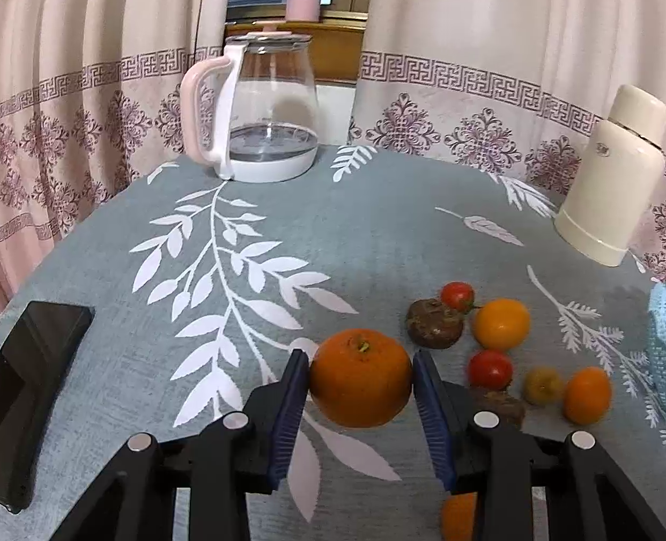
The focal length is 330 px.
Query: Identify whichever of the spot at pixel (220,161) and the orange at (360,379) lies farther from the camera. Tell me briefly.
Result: The spot at pixel (220,161) is the farther one.
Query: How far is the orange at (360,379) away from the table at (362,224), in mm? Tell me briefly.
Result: They're about 241 mm apart.
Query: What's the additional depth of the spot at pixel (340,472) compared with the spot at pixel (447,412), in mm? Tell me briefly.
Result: Just about 66 mm.
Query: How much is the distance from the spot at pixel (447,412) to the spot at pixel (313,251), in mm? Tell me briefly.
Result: ~223 mm
